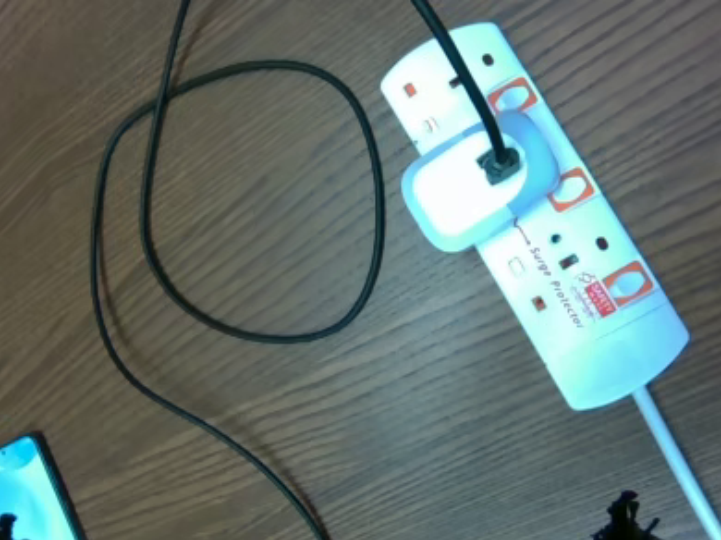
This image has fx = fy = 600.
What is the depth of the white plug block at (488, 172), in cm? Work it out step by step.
Real span ≈ 20.6 cm
Edges: (411, 52), (629, 393)
Span in pixels = sqrt((629 - 411)^2 + (393 - 52)^2) = 405 px
Distance from the camera = focal length * real span / span in pixels = 600 * 20.6 / 405 = 30.5 cm
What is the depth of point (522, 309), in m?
0.308
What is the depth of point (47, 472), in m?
0.460
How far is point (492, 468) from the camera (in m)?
0.346
